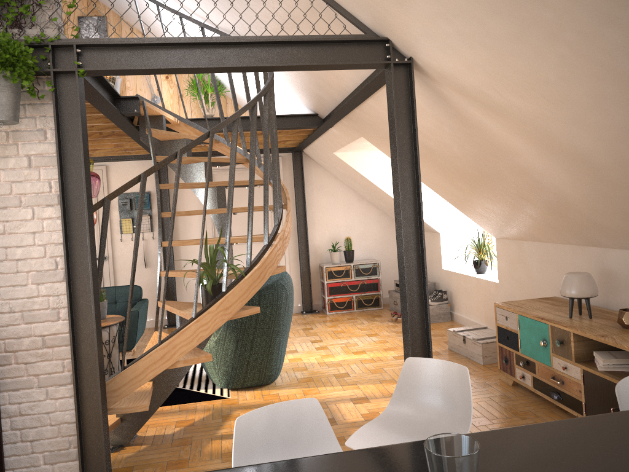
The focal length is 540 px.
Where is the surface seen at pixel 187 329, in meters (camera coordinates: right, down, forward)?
(-0.77, 0.70, 3.29)

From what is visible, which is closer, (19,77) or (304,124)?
(19,77)

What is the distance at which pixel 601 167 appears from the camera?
3018 mm

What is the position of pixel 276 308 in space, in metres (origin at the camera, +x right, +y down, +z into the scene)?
(-0.32, 0.82, 4.64)

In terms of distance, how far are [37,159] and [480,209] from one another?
146 inches

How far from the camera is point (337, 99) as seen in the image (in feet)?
15.9

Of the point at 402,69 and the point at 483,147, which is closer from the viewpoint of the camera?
the point at 402,69

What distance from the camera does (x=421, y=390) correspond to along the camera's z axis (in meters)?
2.27

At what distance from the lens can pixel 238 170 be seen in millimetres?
7856

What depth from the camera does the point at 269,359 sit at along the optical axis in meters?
4.67

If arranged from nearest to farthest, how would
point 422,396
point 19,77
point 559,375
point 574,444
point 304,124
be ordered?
1. point 574,444
2. point 422,396
3. point 19,77
4. point 559,375
5. point 304,124

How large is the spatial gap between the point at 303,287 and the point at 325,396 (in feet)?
11.6

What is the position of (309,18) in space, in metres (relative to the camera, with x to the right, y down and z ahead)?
(-0.04, -1.32, 3.69)

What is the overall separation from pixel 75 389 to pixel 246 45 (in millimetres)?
2135

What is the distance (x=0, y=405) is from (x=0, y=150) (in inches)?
54.7

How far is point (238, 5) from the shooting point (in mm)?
4310

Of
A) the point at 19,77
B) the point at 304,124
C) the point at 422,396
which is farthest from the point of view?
the point at 304,124

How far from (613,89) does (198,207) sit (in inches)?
244

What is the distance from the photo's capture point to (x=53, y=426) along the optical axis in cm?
301

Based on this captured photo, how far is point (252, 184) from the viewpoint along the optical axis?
12.3 ft

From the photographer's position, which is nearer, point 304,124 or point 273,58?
point 273,58

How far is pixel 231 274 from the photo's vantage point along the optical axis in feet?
12.3

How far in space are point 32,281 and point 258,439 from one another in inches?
73.3
